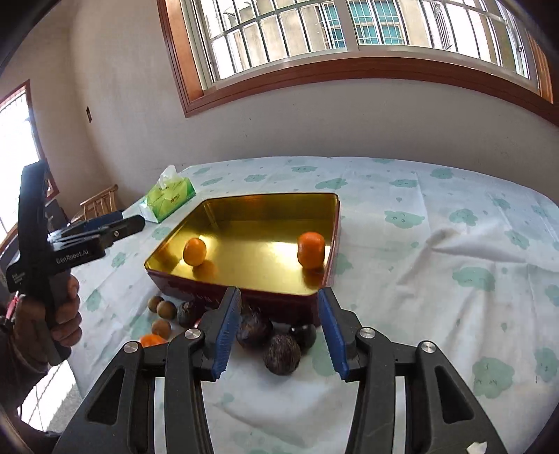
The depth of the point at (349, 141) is 60.0 centimeters.
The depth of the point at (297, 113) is 62.5 centimeters.
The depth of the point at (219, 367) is 7.0 centimeters.
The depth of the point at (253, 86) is 61.7 centimeters.
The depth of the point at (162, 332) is 20.1 centimeters.
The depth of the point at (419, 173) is 39.5 centimeters.
